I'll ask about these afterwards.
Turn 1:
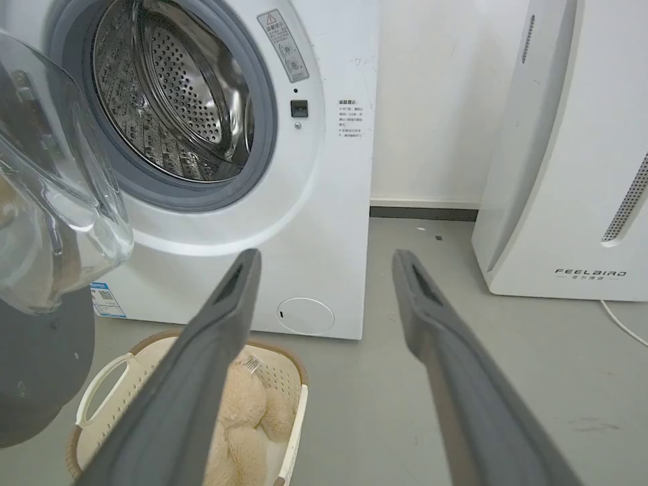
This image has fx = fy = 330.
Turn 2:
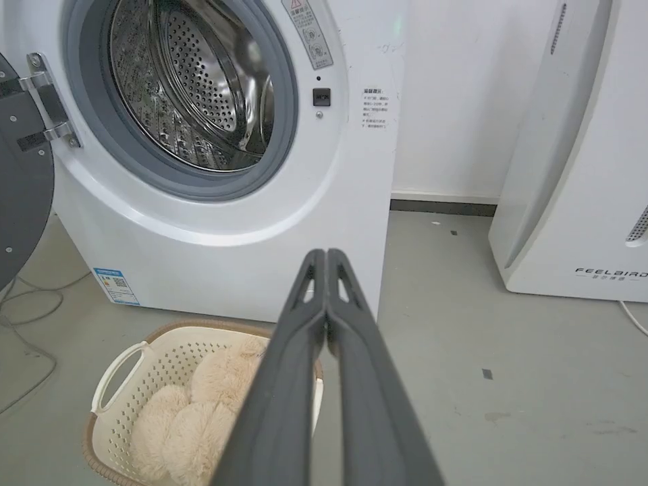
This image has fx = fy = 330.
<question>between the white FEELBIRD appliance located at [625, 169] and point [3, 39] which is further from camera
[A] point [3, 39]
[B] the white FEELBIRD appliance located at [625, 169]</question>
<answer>B</answer>
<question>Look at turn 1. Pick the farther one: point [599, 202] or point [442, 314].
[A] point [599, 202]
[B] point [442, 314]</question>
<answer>A</answer>
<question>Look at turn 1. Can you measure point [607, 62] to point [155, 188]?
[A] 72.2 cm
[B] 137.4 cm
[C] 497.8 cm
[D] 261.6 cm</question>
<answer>A</answer>
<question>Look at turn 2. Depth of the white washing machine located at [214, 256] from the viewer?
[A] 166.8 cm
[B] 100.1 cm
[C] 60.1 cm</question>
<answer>C</answer>
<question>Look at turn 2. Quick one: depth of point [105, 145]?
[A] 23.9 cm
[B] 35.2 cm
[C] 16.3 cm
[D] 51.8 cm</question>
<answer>D</answer>
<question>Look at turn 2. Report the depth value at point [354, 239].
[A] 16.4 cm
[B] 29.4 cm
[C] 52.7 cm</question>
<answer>C</answer>
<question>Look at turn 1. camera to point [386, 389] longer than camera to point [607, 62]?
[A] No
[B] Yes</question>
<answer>B</answer>
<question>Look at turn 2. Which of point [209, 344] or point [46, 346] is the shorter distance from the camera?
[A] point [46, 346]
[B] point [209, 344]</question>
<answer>B</answer>
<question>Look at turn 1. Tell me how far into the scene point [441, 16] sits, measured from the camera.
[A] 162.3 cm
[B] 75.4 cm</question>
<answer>B</answer>
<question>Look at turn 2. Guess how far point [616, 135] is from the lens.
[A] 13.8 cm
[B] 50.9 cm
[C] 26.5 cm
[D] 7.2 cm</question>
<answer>B</answer>
